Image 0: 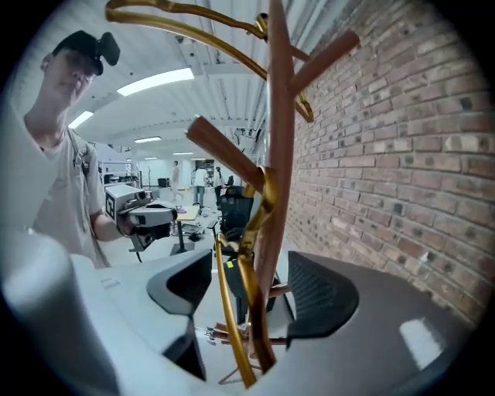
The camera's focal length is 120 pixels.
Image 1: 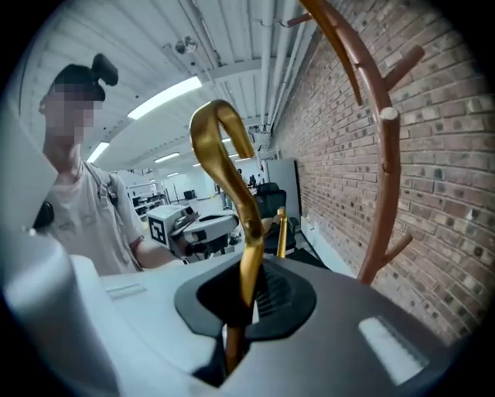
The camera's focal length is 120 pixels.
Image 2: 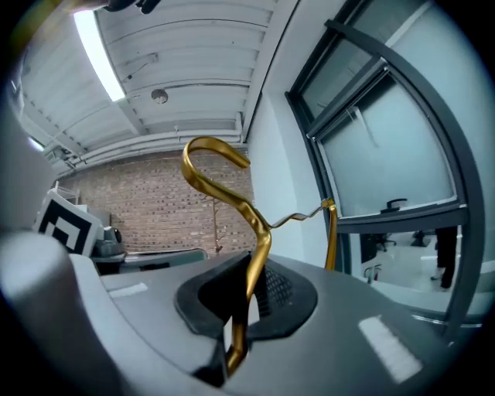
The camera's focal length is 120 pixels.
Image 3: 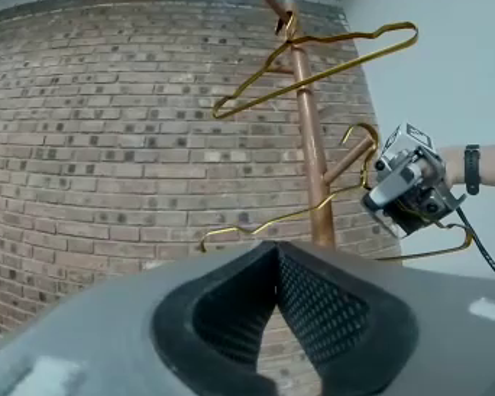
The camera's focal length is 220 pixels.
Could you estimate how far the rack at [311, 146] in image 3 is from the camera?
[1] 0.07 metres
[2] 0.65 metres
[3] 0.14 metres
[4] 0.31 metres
4
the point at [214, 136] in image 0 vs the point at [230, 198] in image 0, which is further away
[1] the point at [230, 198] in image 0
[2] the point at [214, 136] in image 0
1
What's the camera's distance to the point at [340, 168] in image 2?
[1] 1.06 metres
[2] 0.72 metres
2
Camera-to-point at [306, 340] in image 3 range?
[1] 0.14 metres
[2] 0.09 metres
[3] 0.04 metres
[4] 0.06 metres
2
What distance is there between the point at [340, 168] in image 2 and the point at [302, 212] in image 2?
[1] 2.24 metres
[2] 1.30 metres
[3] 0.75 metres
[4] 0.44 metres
4
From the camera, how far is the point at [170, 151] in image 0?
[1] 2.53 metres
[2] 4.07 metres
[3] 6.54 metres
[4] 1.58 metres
2
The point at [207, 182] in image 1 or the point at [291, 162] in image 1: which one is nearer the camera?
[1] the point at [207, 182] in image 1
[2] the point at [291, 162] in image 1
2
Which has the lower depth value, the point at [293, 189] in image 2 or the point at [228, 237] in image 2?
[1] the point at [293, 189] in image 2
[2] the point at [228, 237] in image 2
1
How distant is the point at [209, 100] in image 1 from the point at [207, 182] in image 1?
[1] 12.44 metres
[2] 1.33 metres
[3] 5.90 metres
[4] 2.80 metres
4
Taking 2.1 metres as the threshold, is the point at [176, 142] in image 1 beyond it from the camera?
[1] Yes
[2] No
1
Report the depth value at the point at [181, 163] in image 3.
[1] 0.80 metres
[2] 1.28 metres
1
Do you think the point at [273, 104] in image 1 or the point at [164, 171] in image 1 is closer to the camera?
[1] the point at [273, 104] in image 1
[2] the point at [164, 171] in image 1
1
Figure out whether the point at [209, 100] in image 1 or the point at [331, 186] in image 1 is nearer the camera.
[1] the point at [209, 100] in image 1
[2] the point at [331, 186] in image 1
2
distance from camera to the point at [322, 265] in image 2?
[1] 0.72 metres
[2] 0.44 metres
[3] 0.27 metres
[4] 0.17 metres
1
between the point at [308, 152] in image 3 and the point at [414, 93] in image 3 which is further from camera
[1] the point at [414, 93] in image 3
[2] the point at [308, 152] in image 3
1
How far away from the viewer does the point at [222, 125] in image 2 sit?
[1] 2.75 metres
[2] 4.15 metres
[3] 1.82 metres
3
